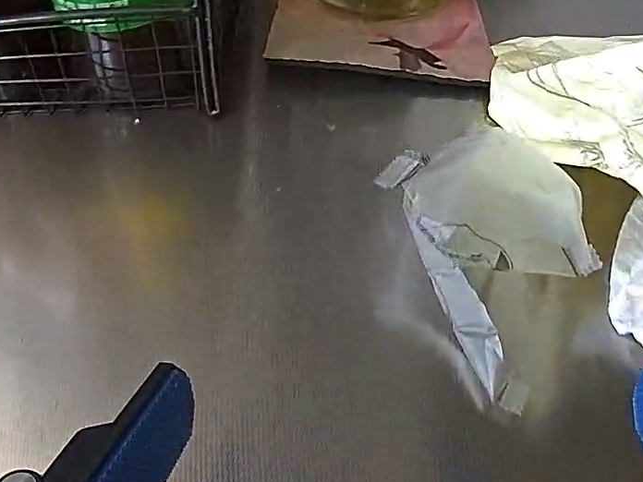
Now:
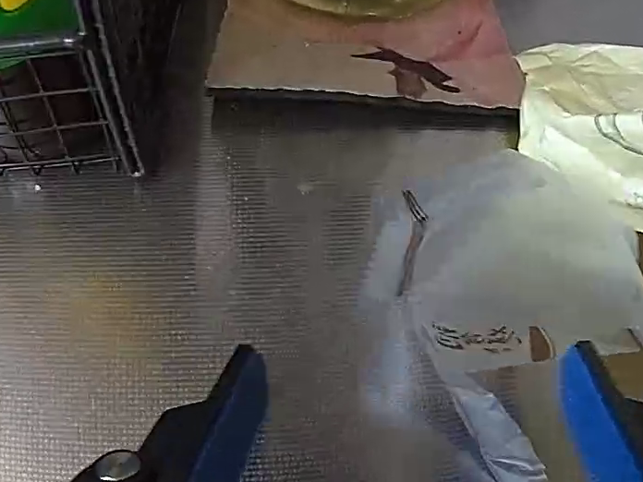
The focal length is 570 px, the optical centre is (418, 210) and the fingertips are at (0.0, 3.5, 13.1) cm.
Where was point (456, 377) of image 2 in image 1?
[437, 269]
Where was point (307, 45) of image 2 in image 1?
[336, 34]
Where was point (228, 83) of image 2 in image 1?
[279, 55]
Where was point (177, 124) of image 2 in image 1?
[241, 83]
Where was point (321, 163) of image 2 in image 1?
[344, 117]
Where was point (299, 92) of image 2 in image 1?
[330, 64]
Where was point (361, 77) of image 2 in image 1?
[375, 56]
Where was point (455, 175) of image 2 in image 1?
[441, 131]
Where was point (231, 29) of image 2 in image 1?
[281, 20]
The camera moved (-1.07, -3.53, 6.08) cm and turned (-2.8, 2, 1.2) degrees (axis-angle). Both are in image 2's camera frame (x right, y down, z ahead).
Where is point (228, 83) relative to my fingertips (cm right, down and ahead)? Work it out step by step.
Same point in image 1: (279, 55)
Lens distortion: large, but it mostly cancels out here
With the camera's turn undone = (279, 55) rotated by (2.8, -2, -1.2) degrees = (252, 26)
Disparity in y = 26 - 83 = -57 px
Pixels from centre = 26 - 210 = -184 px
Depth = (focal length * move down - pixels from centre * move ahead) / disparity = (570 * (-3.53) - (-184) * 6.08) / (-57) = (-2012.1 - (-1118.72)) / (-57) = -893.38 / (-57) = 15.7 cm
Right of the camera ~ -5.5 cm
Down from the camera ~ -3.7 cm
Offset = (right, down, depth) - fingertips = (-5.5, -3.7, 15.7) - (0.0, 3.5, 13.1) = (-5.5, -7.2, 2.6) cm
Between the fingers? no
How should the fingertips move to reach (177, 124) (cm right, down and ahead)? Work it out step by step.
Same point in image 1: (241, 83)
Lens distortion: large, but it mostly cancels out here
With the camera's turn undone = (241, 83) rotated by (2.8, -2, -1.2) degrees = (214, 56)
Disparity in y = 56 - 124 = -68 px
Pixels from centre = 56 - 210 = -154 px
Depth = (focal length * move down - pixels from centre * move ahead) / disparity = (570 * (-3.53) - (-154) * 6.08) / (-68) = (-2012.1 - (-936.32)) / (-68) = -1075.78 / (-68) = 15.8 cm
Right of the camera ~ -7.1 cm
Down from the camera ~ -2.5 cm
Offset = (right, down, depth) - fingertips = (-7.1, -2.5, 15.8) - (0.0, 3.5, 13.1) = (-7.1, -6.0, 2.7) cm
Between the fingers? no
